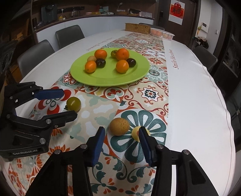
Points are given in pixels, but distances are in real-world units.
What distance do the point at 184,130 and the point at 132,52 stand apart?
0.904 feet

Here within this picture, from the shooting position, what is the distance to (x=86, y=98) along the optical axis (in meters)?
0.174

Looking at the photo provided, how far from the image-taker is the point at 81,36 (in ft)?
2.784

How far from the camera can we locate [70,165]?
0.097 metres

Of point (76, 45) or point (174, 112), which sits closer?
point (174, 112)

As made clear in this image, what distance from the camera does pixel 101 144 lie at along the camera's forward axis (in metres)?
0.094

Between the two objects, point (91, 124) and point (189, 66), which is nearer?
point (91, 124)

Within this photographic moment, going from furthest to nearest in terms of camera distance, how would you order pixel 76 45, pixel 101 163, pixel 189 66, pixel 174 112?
pixel 76 45, pixel 189 66, pixel 174 112, pixel 101 163

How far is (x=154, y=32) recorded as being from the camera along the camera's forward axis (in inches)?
26.66

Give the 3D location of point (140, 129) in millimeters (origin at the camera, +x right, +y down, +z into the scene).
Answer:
(23, 32, 110)

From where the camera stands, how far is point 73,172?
0.142 feet

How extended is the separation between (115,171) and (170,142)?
9.6cm

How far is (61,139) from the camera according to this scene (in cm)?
12.1

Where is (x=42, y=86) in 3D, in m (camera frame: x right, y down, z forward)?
(-0.237, -0.053, 0.200)

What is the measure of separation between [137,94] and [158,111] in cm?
5.4

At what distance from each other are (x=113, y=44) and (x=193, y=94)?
1.371ft

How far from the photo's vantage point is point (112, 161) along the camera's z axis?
10.9 centimetres

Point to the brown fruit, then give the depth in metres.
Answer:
(119, 126), 0.120 metres
